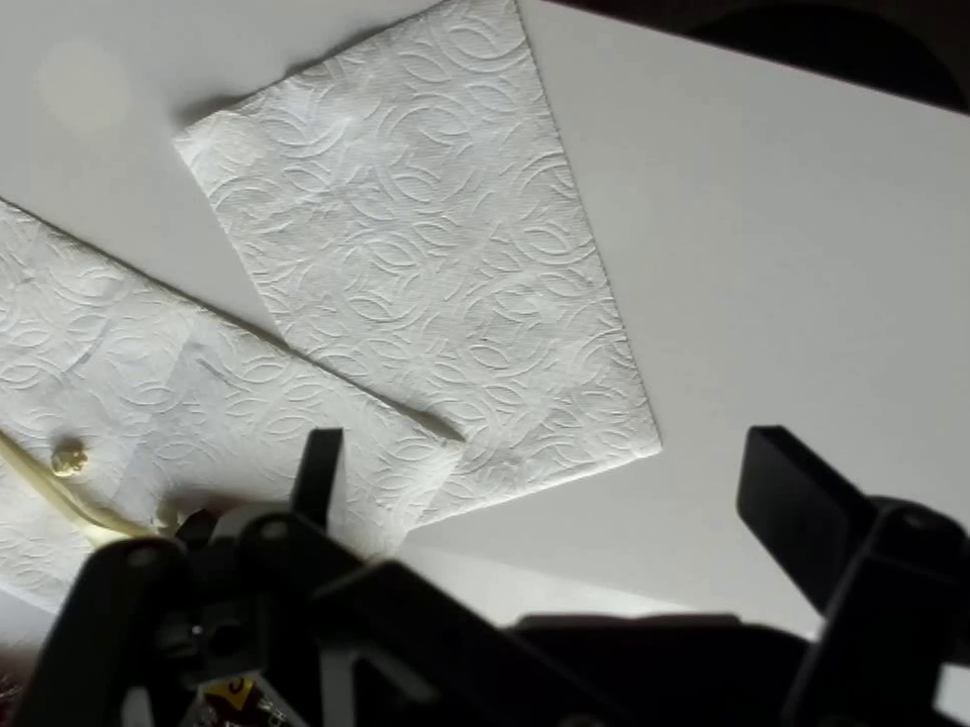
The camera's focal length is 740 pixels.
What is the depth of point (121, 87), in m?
0.380
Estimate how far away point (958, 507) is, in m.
0.468
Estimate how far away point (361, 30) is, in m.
0.363
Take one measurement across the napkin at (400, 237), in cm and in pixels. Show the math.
Physical span ≈ 28.3 cm
Opposite edges: (339, 55), (489, 503)
Span in pixels = √((489 − 339)² + (503 − 55)²) = 472 px
